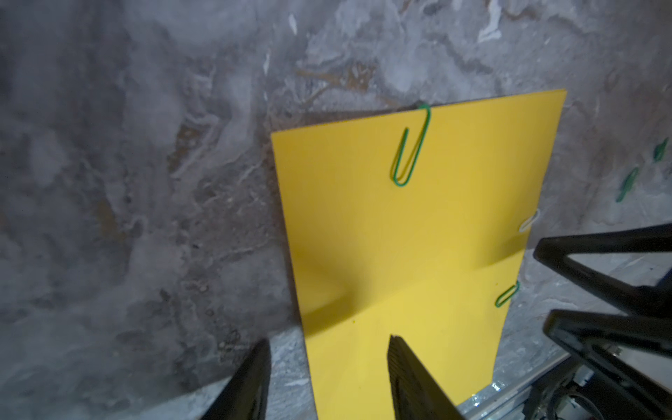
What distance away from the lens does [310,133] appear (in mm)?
72

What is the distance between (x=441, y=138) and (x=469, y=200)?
0.037m

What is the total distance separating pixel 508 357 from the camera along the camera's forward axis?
204 mm

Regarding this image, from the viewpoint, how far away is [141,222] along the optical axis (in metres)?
0.063

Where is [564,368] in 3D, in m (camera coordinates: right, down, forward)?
(0.275, 0.168, 0.275)

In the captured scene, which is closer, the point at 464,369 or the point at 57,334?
the point at 57,334

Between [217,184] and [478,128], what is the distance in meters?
0.103

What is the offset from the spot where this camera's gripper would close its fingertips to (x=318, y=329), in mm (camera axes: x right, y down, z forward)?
(-5, -4, 6)

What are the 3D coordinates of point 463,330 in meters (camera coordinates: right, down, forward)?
(0.087, 0.071, 0.153)

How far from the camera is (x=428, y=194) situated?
10.0cm

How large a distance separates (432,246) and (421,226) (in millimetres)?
14

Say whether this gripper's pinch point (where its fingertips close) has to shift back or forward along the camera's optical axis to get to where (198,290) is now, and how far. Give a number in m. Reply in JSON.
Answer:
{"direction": "back", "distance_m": 0.020}

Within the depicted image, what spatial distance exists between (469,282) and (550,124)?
0.087 m

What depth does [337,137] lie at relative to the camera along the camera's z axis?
0.076 m

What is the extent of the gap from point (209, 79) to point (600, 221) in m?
0.275

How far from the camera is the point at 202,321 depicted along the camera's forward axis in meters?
0.079

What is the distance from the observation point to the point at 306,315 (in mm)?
96

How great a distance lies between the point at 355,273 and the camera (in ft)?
0.324

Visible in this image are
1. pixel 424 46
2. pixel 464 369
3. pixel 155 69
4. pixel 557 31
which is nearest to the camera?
pixel 155 69

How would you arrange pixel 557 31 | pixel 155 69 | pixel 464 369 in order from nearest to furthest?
pixel 155 69 → pixel 557 31 → pixel 464 369

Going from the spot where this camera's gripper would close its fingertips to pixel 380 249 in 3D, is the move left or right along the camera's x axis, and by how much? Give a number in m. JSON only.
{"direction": "right", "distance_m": 0.021}

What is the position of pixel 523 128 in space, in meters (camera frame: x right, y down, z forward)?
(0.092, -0.038, 0.111)

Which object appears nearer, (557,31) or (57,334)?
(57,334)

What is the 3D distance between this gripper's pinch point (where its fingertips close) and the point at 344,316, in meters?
0.014

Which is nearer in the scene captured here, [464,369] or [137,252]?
[137,252]

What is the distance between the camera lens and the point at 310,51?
6.5cm

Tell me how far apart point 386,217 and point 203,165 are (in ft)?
0.219
